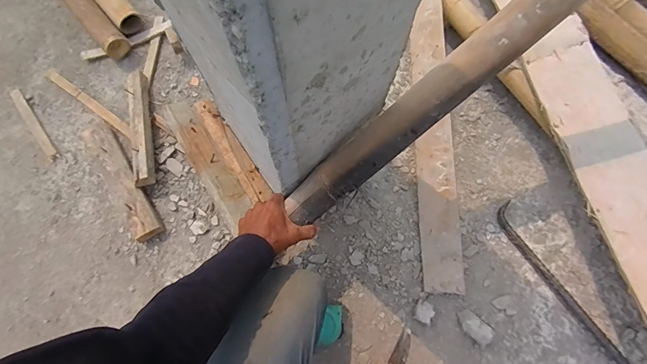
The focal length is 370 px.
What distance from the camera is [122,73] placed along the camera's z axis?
0.939m

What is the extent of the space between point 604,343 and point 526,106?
49.9cm

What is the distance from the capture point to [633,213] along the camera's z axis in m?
0.704

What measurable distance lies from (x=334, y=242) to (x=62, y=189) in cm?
64.1

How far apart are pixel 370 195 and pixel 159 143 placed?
0.516 meters

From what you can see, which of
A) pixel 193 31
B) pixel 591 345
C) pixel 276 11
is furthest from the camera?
pixel 591 345

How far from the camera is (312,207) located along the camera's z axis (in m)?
0.605

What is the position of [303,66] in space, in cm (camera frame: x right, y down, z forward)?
(-1.9, -10.7, 34.5)

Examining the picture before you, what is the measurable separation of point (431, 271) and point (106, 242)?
28.20 inches

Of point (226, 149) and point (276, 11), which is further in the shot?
point (226, 149)

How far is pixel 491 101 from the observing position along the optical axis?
0.923 metres

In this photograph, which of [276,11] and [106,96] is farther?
[106,96]

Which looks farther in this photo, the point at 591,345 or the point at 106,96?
the point at 106,96

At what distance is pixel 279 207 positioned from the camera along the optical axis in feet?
2.020

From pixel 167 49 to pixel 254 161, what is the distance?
424 mm

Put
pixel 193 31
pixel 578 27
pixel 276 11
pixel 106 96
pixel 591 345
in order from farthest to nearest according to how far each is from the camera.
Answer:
pixel 106 96, pixel 578 27, pixel 591 345, pixel 193 31, pixel 276 11

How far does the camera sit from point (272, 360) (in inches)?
21.51

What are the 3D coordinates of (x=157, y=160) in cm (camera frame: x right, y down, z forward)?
(-38.9, -5.0, 86.7)

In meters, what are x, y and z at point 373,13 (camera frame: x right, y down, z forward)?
(0.046, -0.156, 0.345)

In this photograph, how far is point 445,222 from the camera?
79.0 cm

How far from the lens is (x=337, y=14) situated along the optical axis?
0.311 meters

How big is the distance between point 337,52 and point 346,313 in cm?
57.9

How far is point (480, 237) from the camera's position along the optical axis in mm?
820
